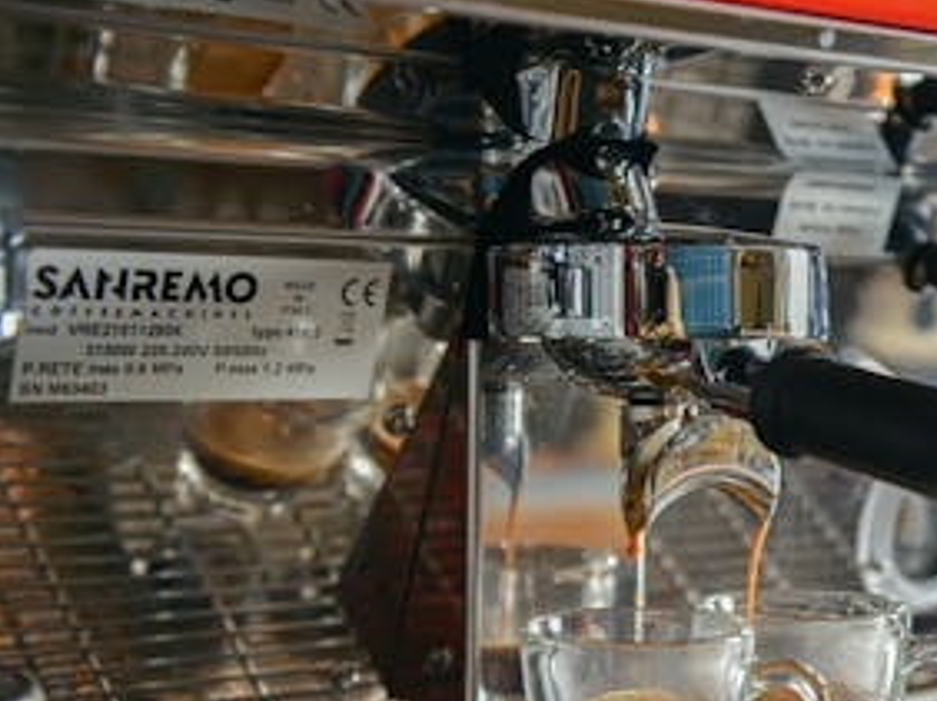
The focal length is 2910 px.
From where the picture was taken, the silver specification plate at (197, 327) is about 81.2 centimeters away.
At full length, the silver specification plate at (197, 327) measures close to 10.0 centimeters.
